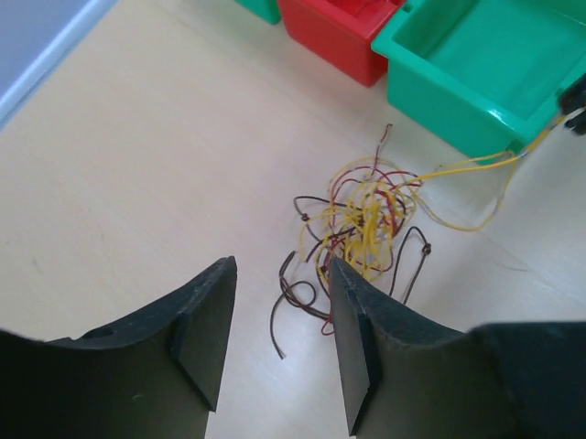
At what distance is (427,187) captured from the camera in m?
0.288

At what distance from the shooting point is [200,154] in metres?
0.338

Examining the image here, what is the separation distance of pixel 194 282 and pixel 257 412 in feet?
0.695

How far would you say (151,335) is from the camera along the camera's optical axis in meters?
0.070

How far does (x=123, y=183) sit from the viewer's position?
35.0 cm

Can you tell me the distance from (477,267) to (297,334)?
147mm

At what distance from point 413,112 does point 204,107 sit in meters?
0.195

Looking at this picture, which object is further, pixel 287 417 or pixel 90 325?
pixel 90 325

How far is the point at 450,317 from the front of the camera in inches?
10.42

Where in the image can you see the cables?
(366,224)

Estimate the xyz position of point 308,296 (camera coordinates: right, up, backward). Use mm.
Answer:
(10, -58, -290)

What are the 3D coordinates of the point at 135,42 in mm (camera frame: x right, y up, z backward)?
(-173, 198, -385)

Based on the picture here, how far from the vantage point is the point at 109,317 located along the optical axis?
32.3 cm

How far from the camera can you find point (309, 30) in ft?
0.994

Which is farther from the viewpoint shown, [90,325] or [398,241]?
[90,325]

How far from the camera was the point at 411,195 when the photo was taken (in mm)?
289

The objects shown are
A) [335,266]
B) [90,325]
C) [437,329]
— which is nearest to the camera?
[437,329]

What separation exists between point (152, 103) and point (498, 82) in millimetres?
321
